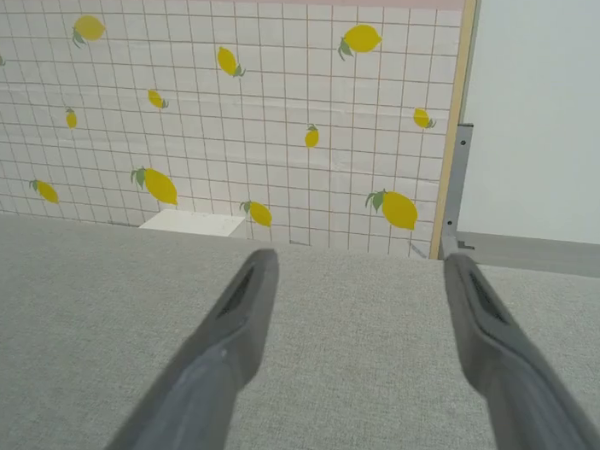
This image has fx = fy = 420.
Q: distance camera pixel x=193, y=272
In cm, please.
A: The camera is 42.1 centimetres from pixel x=193, y=272.
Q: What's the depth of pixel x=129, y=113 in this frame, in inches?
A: The camera is 40.1 inches from pixel x=129, y=113.
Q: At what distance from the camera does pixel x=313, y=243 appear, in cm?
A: Approximately 103.2 centimetres.
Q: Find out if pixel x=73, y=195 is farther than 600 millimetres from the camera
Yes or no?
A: yes
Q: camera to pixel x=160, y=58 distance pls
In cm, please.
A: Looks like 93.9 centimetres.
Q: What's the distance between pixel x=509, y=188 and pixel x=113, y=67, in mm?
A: 970 millimetres
